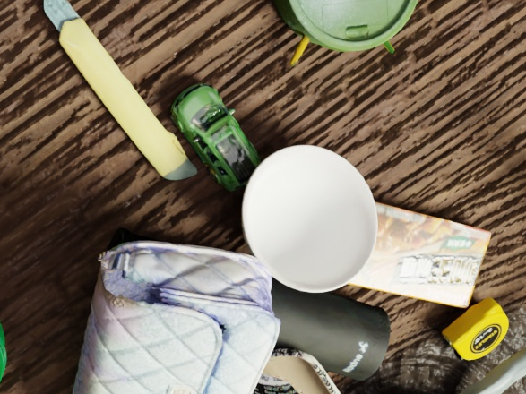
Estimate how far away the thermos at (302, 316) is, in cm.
69.3
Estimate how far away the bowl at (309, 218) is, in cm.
67.5
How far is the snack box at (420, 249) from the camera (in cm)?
73.9
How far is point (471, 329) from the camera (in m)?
0.758
